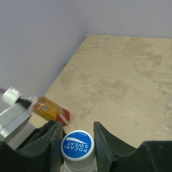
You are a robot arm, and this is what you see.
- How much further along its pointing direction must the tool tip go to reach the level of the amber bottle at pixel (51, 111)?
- 26.1 centimetres.
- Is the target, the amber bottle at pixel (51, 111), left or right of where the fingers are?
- Left.
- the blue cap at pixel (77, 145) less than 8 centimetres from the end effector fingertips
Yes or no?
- Yes.
